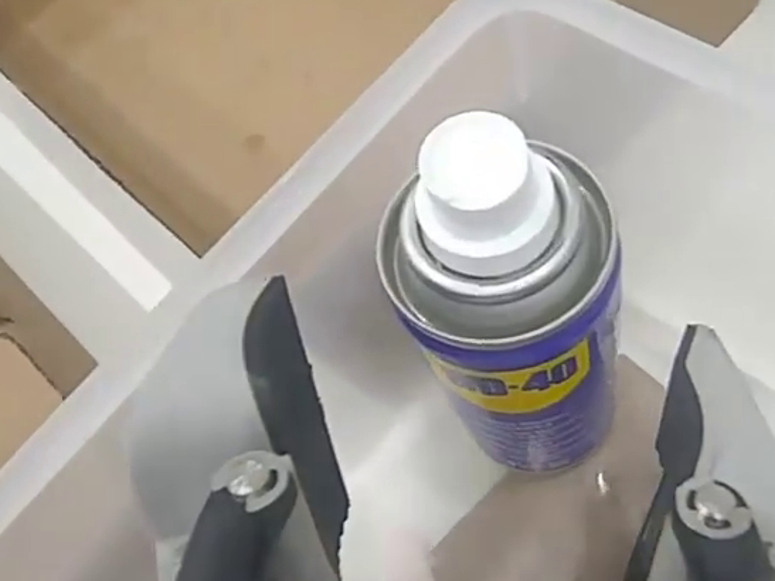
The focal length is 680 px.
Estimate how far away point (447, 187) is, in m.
0.10
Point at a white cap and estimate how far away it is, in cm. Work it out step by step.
Location: (483, 201)
Edge pixels: (485, 111), (485, 277)
Span in pixels = 277 - 111 = 166 px
Physical span ~ 2.5 cm
Depth = focal length * physical span / span in pixels = 680 * 2.5 / 166 = 10.2 cm
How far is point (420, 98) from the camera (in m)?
0.14
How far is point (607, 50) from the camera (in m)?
0.14
